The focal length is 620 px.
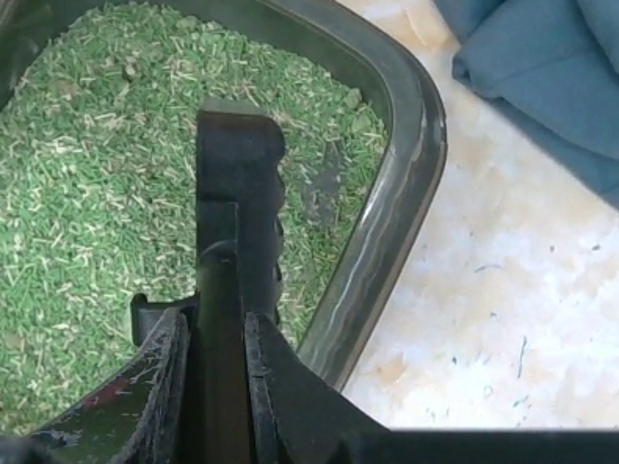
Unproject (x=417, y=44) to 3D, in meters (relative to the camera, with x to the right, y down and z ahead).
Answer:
(0.066, -0.116, 0.392)

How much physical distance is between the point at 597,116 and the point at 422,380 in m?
0.175

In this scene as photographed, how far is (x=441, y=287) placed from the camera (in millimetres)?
379

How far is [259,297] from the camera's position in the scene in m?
0.183

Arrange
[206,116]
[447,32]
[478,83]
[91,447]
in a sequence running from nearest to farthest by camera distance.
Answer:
[91,447] < [206,116] < [478,83] < [447,32]

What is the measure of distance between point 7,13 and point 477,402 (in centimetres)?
33.4

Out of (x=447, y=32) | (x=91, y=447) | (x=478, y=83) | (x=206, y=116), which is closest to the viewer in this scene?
(x=91, y=447)

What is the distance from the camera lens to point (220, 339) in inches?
4.94

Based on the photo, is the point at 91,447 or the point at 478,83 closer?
the point at 91,447

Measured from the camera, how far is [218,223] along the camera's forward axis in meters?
0.175

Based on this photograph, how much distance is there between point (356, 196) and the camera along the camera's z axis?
1.239ft

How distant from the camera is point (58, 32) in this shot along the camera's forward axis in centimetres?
36.3

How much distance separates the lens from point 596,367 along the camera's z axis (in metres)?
0.376

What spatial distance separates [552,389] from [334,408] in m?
0.325

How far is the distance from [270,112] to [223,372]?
0.283m

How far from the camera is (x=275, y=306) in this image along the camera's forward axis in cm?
19.3

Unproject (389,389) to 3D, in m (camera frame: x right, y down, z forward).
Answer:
(0.047, 0.094, 0.373)

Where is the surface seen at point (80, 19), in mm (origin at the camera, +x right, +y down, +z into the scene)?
(-143, -133, 372)

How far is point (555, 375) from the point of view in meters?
0.376

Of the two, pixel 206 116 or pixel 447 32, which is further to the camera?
pixel 447 32

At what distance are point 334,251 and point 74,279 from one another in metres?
0.155

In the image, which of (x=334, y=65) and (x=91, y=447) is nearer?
(x=91, y=447)

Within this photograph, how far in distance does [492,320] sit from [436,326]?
3.3cm
